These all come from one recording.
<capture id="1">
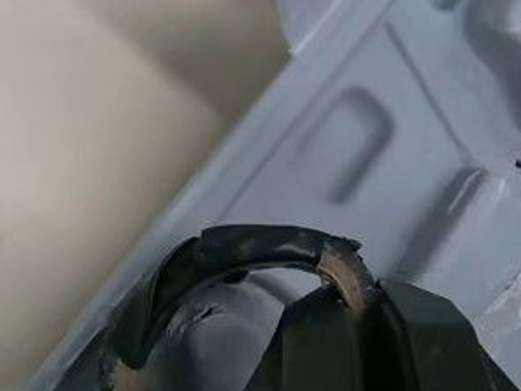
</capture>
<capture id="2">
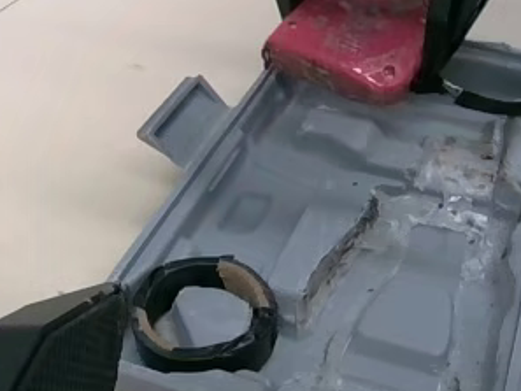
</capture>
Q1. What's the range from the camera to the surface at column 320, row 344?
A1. Estimated at 19.4 centimeters.

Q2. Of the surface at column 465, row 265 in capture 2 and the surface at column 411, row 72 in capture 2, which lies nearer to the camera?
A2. Going with the surface at column 465, row 265 in capture 2.

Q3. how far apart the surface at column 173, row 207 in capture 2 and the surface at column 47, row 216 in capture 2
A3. Approximately 5.6 centimeters.

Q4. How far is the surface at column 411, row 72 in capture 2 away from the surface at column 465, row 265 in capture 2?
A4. It comes to 7.7 centimeters.

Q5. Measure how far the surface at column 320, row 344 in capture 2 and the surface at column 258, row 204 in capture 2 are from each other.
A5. Around 6.3 centimeters.

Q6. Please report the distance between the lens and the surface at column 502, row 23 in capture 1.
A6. Its depth is about 14.5 centimeters.

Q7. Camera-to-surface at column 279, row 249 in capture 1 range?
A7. The surface at column 279, row 249 in capture 1 sits about 9.0 centimeters away.

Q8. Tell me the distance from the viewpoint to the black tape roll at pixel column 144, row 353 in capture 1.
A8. Close to 9.0 centimeters.

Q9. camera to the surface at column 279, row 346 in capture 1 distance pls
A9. Depth: 7.6 centimeters.

